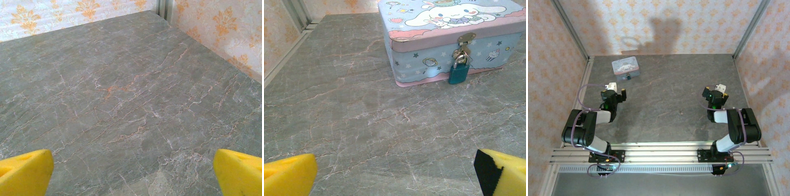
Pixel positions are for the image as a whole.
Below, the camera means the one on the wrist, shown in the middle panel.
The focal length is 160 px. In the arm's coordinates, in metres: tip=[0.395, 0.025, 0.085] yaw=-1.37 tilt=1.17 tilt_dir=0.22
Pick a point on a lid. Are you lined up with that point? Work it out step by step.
Lid: at (428, 30)
Where the gripper would land if lowered straight down: (399, 187)
Offset right in the picture ≈ 0.038 m
Offset up in the picture ≈ 0.141 m
Picture right, in the arm's axes = (cos(yaw), sin(yaw)) = (cos(-1.37), sin(-1.37)) = (0.199, -0.980)
Picture up, in the arm's axes = (-sin(yaw), cos(yaw)) = (0.980, 0.199)
Move = offset right * picture right + offset up * picture up = 0.038 * (0.199, -0.980) + 0.141 * (0.980, 0.199) = (0.146, -0.009) m
Goal = tip + move = (0.395, 0.025) + (0.146, -0.009) = (0.541, 0.016) m
Length of the move = sqrt(0.146^2 + (-0.009)^2) = 0.146 m
Lined up (within 0.02 m)? 0.146 >= 0.02, so no
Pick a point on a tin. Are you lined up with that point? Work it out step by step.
Tin: at (428, 61)
Where the gripper would land if lowered straight down: (399, 187)
Offset right in the picture ≈ 0.040 m
Offset up in the picture ≈ 0.132 m
Picture right, in the arm's axes = (cos(yaw), sin(yaw)) = (cos(-1.37), sin(-1.37)) = (0.199, -0.980)
Picture up, in the arm's axes = (-sin(yaw), cos(yaw)) = (0.980, 0.199)
Move = offset right * picture right + offset up * picture up = 0.040 * (0.199, -0.980) + 0.132 * (0.980, 0.199) = (0.137, -0.013) m
Goal = tip + move = (0.395, 0.025) + (0.137, -0.013) = (0.532, 0.012) m
Length of the move = sqrt(0.137^2 + (-0.013)^2) = 0.138 m
Lined up (within 0.02 m)? 0.138 >= 0.02, so no
